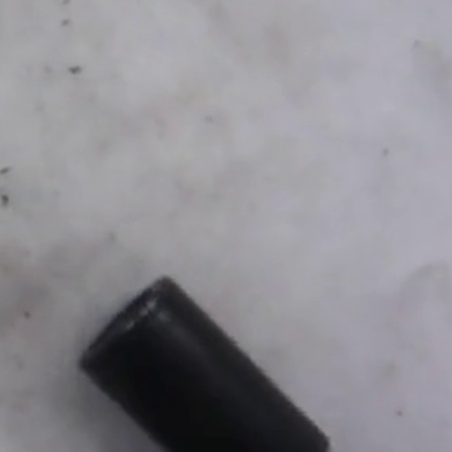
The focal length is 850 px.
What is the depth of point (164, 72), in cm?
12.3
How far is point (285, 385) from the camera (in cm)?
13.1
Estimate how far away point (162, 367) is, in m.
0.113
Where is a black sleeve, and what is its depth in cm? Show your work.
Pixel: (204, 398)
Edges: (165, 449), (252, 361)
Span in pixels = sqrt((252 - 165)**2 + (449 - 361)**2) = 124 px
Physical span ~ 1.7 cm
Depth = focal length * physical span / span in pixels = 850 * 1.7 / 124 = 11.7 cm
